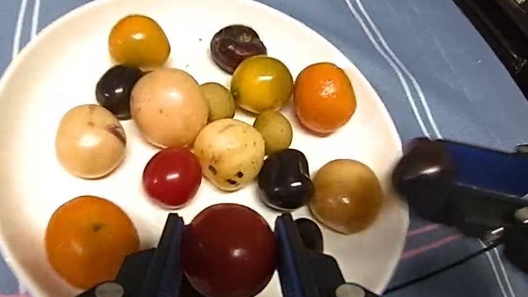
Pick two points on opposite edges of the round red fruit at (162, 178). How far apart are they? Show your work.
Physical size: about 3.1 cm
Opposite edges: (142, 178), (201, 178)
Size in pixels = 201 - 142 = 59 px
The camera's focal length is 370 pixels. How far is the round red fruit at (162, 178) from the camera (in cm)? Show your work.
Depth = focal length * physical size / size in pixels = 370 * 3.1 / 59 = 19.4 cm
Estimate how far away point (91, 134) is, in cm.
18.3
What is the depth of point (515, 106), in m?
0.343
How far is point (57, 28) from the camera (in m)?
0.220
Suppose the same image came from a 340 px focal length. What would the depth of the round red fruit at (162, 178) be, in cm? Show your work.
Depth = focal length * physical size / size in pixels = 340 * 3.1 / 59 = 17.9 cm
